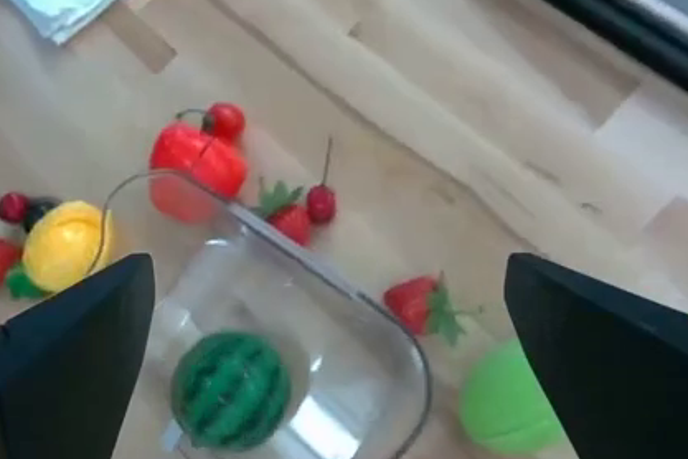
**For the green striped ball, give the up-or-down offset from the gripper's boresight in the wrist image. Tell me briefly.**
About 130 millimeters down.

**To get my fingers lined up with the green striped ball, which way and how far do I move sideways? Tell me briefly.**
Best guess: 42 millimeters left.

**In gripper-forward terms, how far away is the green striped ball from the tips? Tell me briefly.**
Approx. 118 millimeters.

